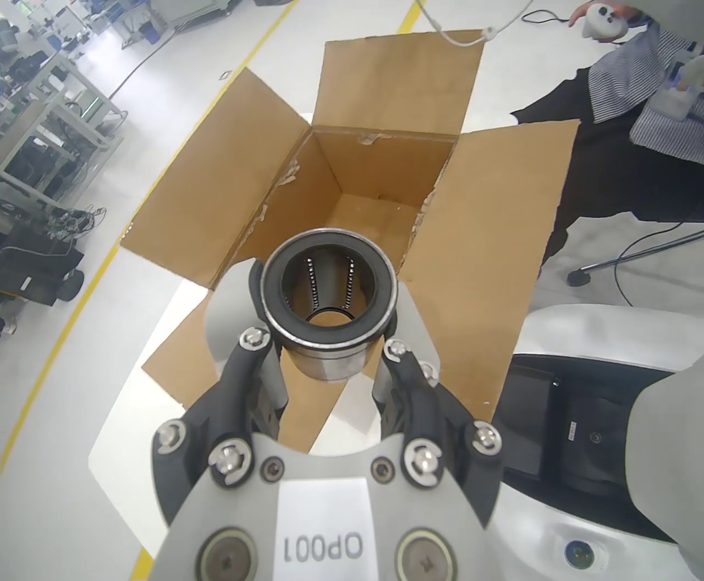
Input: Is it the hollow metal cylinder located at (329, 305) or the spot at pixel (439, 253) that's farther from the camera?
Output: spot at pixel (439, 253)
Input: Check if the spot at pixel (285, 319) is closer to camera than the spot at pixel (388, 163).
Output: Yes
Input: What depth would a depth sensor at the camera report for the spot at pixel (295, 46)? In inches, please. Digits only.
Output: 88.2
Input: Camera distance of the spot at pixel (600, 190)? In inches, please. Digits only.
Output: 21.3
Input: How far away from the viewer does the spot at pixel (95, 33) sit? In inches, please. Digits only.
Output: 163.2
Input: Tell me the distance from the viewpoint to the spot at pixel (446, 45). In inches, please. Digits only.
Output: 11.8
